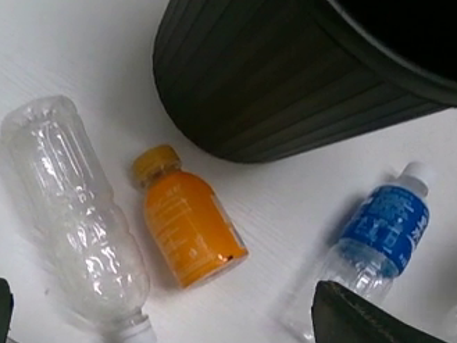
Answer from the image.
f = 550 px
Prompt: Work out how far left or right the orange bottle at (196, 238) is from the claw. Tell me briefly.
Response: 0.018 metres to the right.

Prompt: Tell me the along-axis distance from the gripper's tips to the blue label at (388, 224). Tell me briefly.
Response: That'd be 0.238 metres.

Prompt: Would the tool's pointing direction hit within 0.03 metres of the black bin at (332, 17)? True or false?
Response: False.

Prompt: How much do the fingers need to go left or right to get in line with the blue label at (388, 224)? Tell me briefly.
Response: 0.195 metres to the right to line up with the blue label at (388, 224).

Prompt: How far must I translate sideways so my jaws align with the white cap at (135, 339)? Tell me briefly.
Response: Something like 0.029 metres to the left.

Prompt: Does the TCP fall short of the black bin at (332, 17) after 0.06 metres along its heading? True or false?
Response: True.

